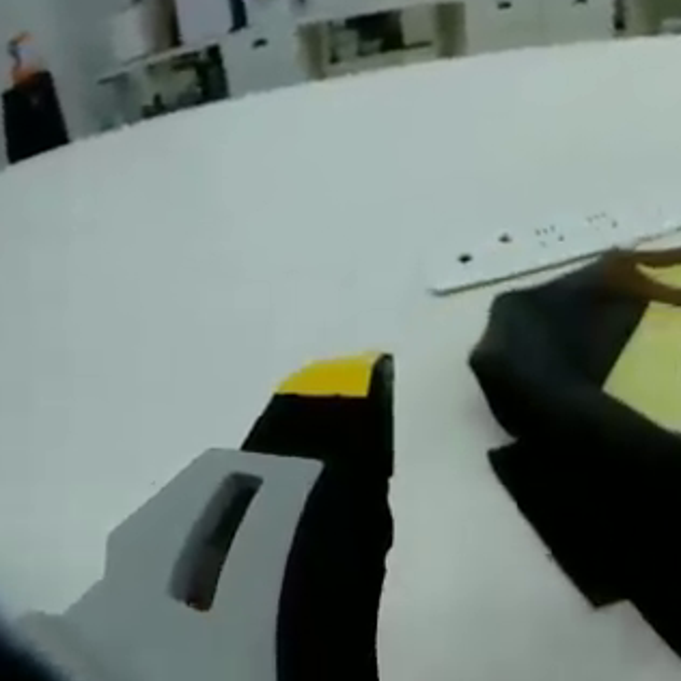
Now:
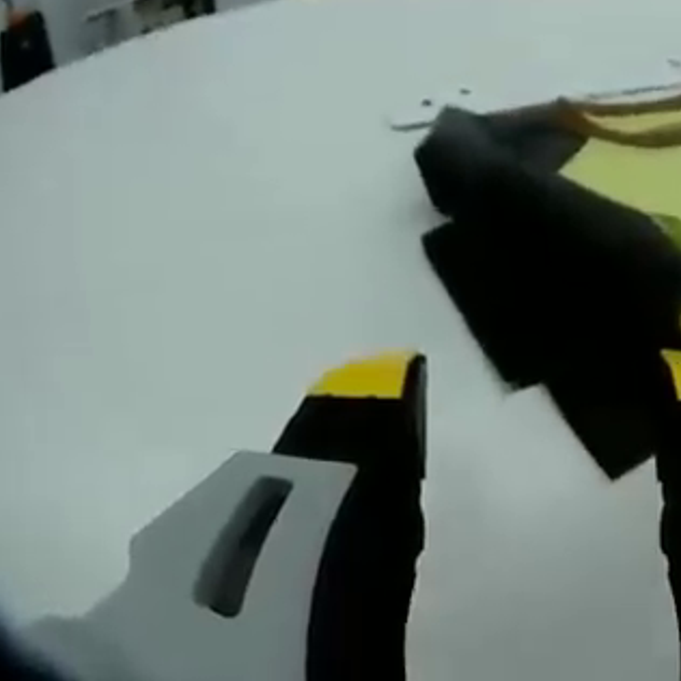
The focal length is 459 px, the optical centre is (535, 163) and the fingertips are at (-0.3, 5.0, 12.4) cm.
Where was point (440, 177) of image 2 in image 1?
[506, 397]
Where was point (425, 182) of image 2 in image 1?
[484, 392]
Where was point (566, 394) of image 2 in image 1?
[651, 609]
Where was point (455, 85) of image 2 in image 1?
[494, 228]
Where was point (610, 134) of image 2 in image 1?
[671, 294]
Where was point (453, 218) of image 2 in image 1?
[520, 439]
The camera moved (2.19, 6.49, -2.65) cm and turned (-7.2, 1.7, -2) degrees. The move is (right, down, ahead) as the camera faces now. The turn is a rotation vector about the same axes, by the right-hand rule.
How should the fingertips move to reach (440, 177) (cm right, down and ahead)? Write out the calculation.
Same point in image 1: (506, 397)
Lens distortion: too large to triangulate
Depth by eye ≈ 19.7 cm
Right of the camera = (x − centre x) × depth ÷ focal length = (440 − 535) × 19.7 ÷ 459 = -4.1 cm
Down from the camera = (y − centre y) × depth ÷ focal length = (177 − 163) × 19.7 ÷ 459 = 0.6 cm
From the fingertips = (right, down, depth) − fingertips = (-4.1, 0.6, 19.7) − (-0.3, 5.0, 12.4) = (-3.8, -4.4, 7.3) cm
If I closed now, would that point be between the fingertips? no
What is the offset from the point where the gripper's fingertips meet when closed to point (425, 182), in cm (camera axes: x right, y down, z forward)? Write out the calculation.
Same point in image 1: (484, 392)
Lens distortion: too large to triangulate
Depth by eye ≈ 20.7 cm
Right of the camera = (x − centre x) × depth ÷ focal length = (425 − 535) × 20.7 ÷ 459 = -5.0 cm
Down from the camera = (y − centre y) × depth ÷ focal length = (182 − 163) × 20.7 ÷ 459 = 0.9 cm
From the fingertips = (right, down, depth) − fingertips = (-5.0, 0.9, 20.7) − (-0.3, 5.0, 12.4) = (-4.7, -4.1, 8.3) cm
If I closed now, would that point be between the fingertips? no
